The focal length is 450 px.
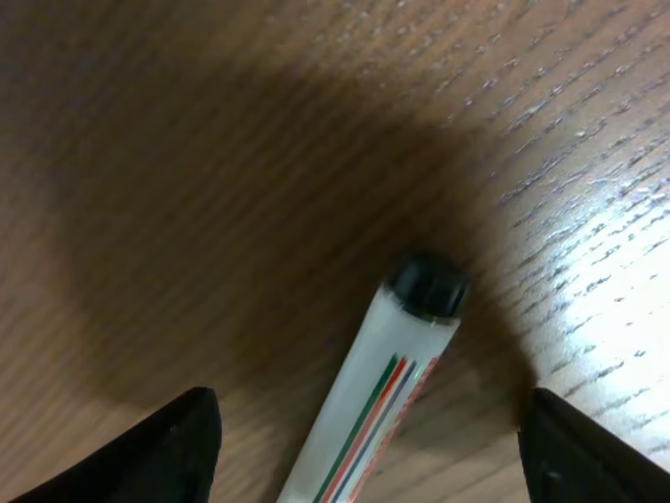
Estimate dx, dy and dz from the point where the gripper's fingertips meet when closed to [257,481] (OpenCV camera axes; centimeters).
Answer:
(-2.5, 2.3, 1.8)

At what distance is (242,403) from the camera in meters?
0.107

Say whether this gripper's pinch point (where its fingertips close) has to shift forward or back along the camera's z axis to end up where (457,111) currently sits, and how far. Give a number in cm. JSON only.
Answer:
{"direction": "back", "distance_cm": 1.7}

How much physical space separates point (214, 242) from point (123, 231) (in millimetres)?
20

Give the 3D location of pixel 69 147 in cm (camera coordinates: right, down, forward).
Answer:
(-5.4, -2.1, 9.5)

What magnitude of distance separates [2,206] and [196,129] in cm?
4.9

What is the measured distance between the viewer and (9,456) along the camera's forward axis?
0.416ft

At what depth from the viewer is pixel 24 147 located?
0.097 metres

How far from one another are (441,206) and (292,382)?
0.051m

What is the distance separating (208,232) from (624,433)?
0.317ft

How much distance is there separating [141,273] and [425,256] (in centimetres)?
6.1

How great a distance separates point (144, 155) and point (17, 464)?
9.7cm

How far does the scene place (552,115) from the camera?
0.075m

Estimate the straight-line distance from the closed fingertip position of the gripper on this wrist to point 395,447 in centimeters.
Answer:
1.6

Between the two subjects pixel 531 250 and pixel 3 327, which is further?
pixel 3 327

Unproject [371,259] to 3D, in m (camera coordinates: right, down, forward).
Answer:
(0.007, 0.002, 0.090)

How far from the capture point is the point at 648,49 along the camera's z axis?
70mm

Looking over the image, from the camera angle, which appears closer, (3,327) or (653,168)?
(653,168)

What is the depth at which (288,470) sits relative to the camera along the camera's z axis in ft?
0.362

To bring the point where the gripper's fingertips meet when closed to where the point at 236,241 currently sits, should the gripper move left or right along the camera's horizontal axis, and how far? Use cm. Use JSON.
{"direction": "left", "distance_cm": 2.6}

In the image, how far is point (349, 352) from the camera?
8.7 centimetres

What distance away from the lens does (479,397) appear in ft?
0.310

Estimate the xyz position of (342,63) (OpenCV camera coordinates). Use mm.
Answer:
(1, -33, 80)

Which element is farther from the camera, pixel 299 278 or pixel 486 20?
pixel 299 278

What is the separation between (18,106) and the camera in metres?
0.094
